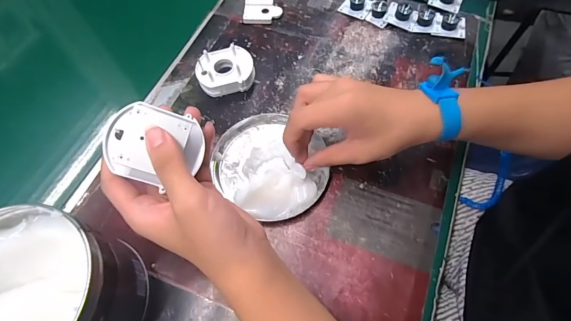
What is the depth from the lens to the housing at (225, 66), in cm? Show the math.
Edge pixels: (196, 78), (253, 63)
Physical size across the view ≈ 7.5 cm
Size in the image = √((253 - 196)² + (78 - 63)²) = 59 px
Focal length ≈ 330 px
Distance = focal length · physical size / size in the image = 330 · 7.5 / 59 = 41.9 cm
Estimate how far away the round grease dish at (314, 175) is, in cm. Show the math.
Edge pixels: (209, 167), (329, 167)
Physical size across the view ≈ 13.2 cm
Size in the image = 329 - 209 = 120 px
Distance = focal length · physical size / size in the image = 330 · 13.2 / 120 = 36.3 cm
